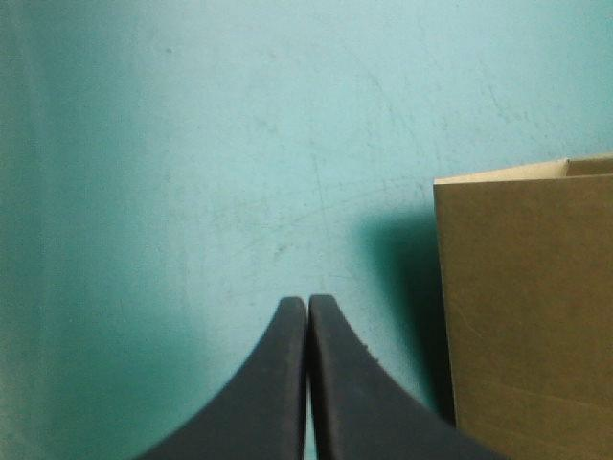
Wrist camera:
> Can you see whether point (436,298) or point (16,405) is farther from the camera?
point (436,298)
> How much distance separates the camera from point (555,45) (m)?
0.408
> How far off is point (368,139) from point (225,185) (m)?
0.106
